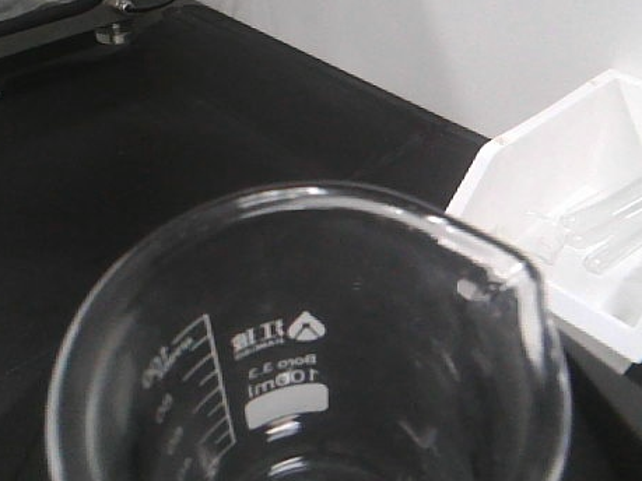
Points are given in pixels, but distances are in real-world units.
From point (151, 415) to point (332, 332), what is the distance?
1.24 inches

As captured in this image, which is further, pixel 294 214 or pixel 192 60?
pixel 192 60

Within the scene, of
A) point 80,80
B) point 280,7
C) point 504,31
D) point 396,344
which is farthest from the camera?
point 280,7

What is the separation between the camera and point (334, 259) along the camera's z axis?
0.362 ft

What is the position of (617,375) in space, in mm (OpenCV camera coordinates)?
(41, 19, 99)

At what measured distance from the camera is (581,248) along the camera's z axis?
0.564m

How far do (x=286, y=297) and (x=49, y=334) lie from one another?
0.438m

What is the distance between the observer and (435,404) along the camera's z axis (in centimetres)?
11.1

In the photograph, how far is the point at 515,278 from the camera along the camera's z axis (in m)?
0.101

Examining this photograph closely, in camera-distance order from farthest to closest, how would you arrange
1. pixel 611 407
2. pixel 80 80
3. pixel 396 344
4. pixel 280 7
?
pixel 280 7 > pixel 80 80 > pixel 396 344 > pixel 611 407

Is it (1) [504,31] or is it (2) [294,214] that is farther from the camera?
(1) [504,31]

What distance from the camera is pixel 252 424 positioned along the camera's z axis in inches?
4.70

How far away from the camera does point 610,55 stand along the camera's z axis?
578mm

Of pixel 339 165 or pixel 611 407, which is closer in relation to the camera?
pixel 611 407

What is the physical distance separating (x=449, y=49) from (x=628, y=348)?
0.386 meters

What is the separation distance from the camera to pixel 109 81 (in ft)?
2.582

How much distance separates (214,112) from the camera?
0.735 m

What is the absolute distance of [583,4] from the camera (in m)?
0.575

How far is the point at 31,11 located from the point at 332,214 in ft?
2.491

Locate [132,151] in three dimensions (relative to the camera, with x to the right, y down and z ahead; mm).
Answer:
(-186, -88, 677)

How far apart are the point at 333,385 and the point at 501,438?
3.3 centimetres

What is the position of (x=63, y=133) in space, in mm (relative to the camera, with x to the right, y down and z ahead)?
(-263, -110, 703)

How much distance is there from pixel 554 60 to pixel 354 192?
22.46 inches
